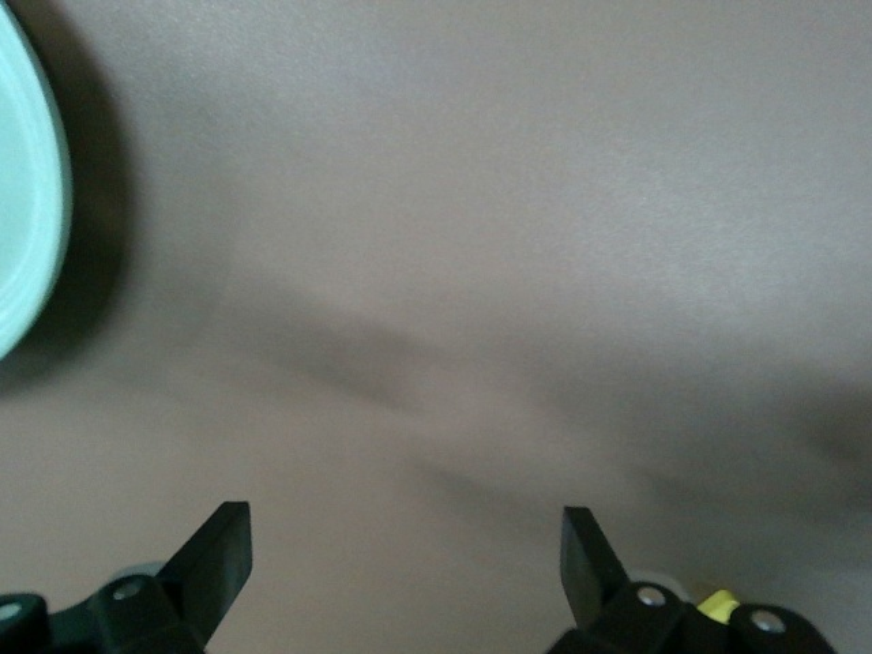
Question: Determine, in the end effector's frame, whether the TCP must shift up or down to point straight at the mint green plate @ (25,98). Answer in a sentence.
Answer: You'd move up.

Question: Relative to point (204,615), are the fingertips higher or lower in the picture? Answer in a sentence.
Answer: In the picture, the fingertips appear higher than point (204,615).

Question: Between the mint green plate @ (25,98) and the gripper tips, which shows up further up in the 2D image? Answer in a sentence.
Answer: The mint green plate @ (25,98) is further up in the 2D image.

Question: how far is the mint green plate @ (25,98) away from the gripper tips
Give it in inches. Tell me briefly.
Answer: 7.5in in a straight line.

